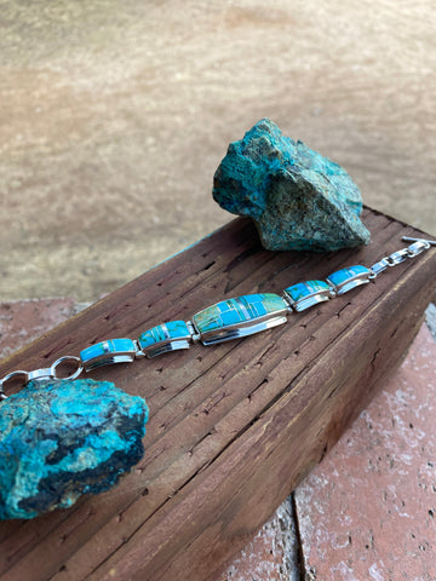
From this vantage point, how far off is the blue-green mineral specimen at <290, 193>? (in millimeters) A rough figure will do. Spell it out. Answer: three hundred eleven millimetres
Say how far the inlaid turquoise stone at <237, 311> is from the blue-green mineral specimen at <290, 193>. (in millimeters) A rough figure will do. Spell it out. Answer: fifty-four millimetres
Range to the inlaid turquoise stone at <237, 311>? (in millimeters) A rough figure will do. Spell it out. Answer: two hundred ninety-five millimetres
